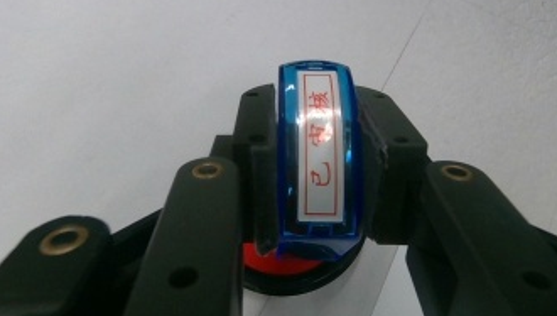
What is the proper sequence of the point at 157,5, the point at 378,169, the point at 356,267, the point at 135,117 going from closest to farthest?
the point at 378,169, the point at 356,267, the point at 135,117, the point at 157,5

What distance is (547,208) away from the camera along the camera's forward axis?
158 mm

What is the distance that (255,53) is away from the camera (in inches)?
7.21

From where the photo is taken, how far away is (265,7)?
19.5 cm

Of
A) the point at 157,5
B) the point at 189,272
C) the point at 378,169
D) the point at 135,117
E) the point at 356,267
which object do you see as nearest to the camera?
the point at 189,272

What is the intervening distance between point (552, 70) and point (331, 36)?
4.65 inches

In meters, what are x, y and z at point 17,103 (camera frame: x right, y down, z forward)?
(-0.118, -0.025, 0.167)

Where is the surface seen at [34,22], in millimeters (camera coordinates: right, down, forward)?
(-123, -68, 185)

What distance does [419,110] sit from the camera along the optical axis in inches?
6.85

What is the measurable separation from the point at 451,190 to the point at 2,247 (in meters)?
0.160

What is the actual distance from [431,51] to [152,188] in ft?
0.501

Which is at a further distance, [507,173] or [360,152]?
[507,173]

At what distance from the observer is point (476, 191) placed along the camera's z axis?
73 mm

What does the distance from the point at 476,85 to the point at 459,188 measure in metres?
0.132

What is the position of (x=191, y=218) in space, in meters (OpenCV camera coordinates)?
(-0.015, 0.011, 0.066)

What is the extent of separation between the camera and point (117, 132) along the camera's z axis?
0.537 ft

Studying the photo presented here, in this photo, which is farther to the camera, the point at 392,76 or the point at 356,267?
the point at 392,76

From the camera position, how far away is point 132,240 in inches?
2.96

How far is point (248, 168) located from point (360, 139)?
0.107 feet

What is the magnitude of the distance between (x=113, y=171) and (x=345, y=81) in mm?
106

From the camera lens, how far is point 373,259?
14.7 centimetres

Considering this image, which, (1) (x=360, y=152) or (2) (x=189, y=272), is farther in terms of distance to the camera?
(1) (x=360, y=152)

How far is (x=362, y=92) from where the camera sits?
114mm
